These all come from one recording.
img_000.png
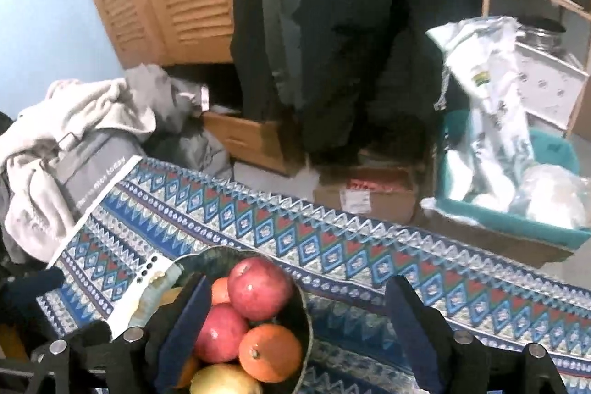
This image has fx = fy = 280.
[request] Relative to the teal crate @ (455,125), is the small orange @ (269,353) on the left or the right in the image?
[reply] Left
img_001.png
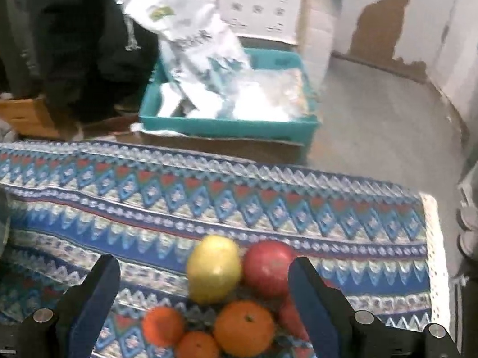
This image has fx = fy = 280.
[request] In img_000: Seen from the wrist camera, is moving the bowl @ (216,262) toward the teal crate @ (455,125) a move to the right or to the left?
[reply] Right
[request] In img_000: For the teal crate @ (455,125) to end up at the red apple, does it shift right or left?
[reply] Left
